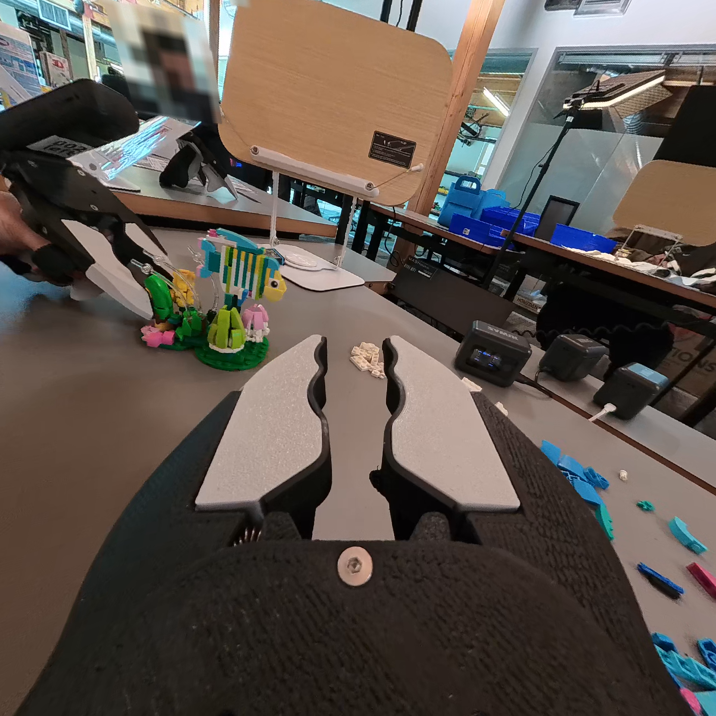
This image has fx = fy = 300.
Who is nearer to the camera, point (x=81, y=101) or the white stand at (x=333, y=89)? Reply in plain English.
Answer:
I'd say point (x=81, y=101).
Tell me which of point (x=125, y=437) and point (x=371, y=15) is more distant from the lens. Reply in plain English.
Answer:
That would be point (x=371, y=15).
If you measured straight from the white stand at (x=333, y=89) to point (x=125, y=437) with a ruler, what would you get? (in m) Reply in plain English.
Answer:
About 0.554 m.
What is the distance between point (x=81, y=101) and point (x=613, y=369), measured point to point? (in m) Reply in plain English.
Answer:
It's about 2.387 m.
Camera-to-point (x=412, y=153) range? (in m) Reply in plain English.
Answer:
It's about 0.485 m away.
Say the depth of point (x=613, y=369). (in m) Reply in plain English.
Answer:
Estimated at 1.821 m.
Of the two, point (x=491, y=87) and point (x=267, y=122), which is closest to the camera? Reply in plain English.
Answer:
point (x=267, y=122)
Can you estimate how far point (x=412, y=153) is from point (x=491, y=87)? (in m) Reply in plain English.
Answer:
approx 4.622 m
